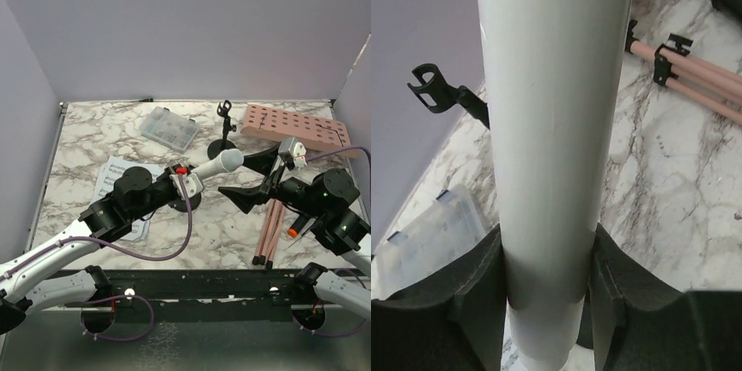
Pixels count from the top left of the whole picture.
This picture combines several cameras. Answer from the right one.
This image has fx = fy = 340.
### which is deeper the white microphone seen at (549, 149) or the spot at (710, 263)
The spot at (710, 263)

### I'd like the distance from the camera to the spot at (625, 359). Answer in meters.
0.061 m

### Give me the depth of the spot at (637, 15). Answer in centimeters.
60.6 cm

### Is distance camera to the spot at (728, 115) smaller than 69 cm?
Yes

